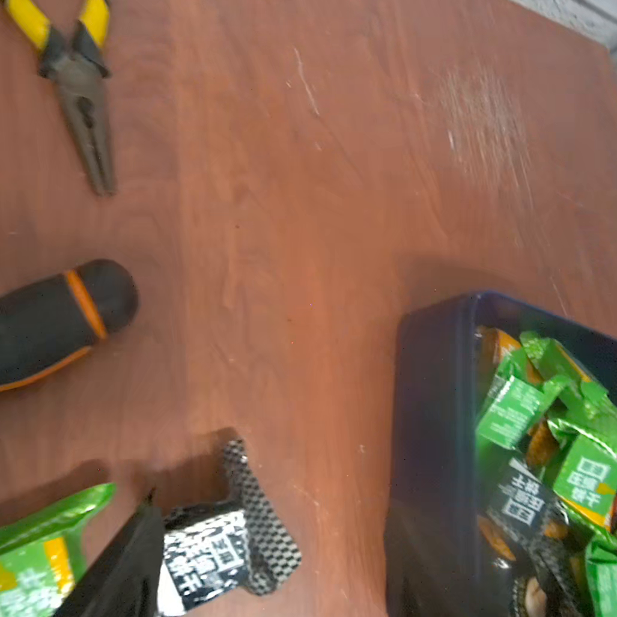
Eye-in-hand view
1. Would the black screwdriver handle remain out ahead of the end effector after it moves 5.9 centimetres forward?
Yes
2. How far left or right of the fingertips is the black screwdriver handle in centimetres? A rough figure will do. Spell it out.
Left: nine centimetres
